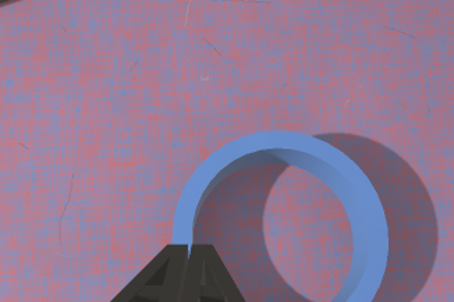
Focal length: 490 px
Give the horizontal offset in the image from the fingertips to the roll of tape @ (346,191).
Right 5.8cm

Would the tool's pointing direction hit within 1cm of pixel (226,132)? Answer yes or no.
No

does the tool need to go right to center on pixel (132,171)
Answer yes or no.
No

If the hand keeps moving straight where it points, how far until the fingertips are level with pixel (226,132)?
Around 14.5cm

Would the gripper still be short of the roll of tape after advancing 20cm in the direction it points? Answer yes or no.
No

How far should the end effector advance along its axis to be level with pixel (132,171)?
Around 13.0cm

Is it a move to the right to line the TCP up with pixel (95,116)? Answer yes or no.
No

